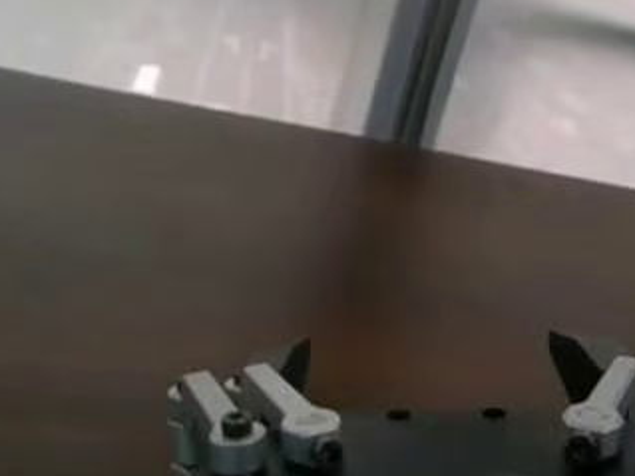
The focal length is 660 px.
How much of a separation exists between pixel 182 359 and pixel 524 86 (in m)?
0.63

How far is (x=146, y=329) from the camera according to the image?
1.285 ft

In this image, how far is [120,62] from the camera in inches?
31.41

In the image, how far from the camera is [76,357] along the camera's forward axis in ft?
1.19

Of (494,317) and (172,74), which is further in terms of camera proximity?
(172,74)

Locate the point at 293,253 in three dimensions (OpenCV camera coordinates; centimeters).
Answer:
(-1.5, 1.1, 47.9)

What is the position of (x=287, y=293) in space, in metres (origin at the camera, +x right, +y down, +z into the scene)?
(-0.018, 0.036, 0.440)

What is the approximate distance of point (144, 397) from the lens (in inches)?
13.74

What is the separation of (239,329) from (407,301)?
12.1 cm

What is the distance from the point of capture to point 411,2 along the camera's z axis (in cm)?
77.1

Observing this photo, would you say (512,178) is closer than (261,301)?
No

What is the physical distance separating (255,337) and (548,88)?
60.9 centimetres

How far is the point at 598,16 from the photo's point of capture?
784 millimetres

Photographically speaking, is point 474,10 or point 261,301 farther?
point 474,10

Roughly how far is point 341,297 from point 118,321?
5.50 inches

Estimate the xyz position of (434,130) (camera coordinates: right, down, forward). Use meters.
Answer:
(0.156, -0.142, 0.848)

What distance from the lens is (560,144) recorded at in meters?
0.87

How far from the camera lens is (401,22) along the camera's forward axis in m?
0.78

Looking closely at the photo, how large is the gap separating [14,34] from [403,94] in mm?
453

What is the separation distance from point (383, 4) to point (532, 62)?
211 millimetres

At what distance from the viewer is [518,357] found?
1.410 feet
